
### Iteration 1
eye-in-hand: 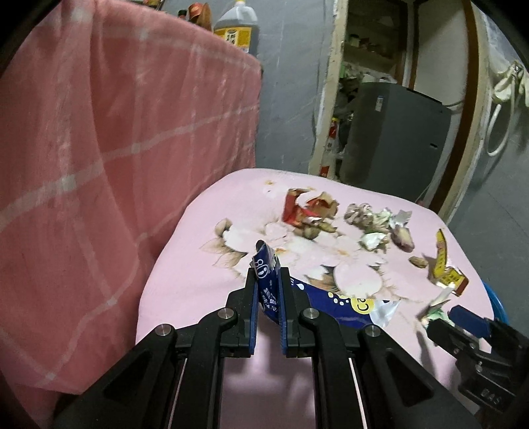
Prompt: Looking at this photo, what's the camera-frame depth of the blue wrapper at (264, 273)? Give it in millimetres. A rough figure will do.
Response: around 104 millimetres


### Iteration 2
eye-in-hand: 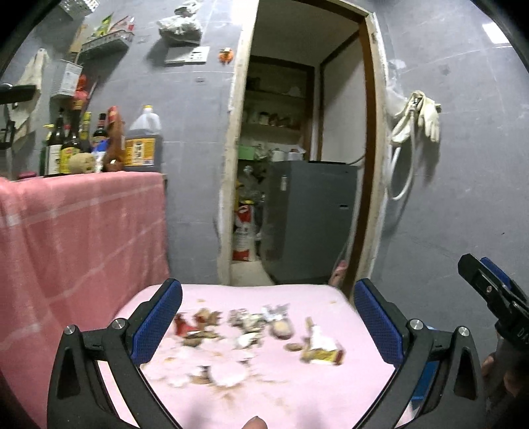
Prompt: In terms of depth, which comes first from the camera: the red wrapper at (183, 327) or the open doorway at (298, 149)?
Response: the red wrapper

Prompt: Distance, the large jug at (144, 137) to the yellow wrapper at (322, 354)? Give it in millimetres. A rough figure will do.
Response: around 744 millimetres

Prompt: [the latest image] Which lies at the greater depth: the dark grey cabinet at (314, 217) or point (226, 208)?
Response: the dark grey cabinet at (314, 217)

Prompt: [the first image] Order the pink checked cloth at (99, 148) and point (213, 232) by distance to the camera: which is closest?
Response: the pink checked cloth at (99, 148)

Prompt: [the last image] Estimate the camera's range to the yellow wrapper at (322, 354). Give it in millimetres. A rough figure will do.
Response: around 232 millimetres

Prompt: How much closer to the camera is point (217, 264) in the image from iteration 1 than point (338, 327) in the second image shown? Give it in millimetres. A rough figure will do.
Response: 136 millimetres

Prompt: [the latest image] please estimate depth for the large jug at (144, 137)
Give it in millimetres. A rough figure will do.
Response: around 544 millimetres

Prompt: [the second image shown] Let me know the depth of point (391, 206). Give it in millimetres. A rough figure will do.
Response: around 890 millimetres

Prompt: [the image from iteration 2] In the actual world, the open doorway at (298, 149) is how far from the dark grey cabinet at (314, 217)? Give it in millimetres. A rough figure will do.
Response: around 1076 millimetres

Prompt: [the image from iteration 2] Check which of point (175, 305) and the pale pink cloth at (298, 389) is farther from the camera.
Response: the pale pink cloth at (298, 389)

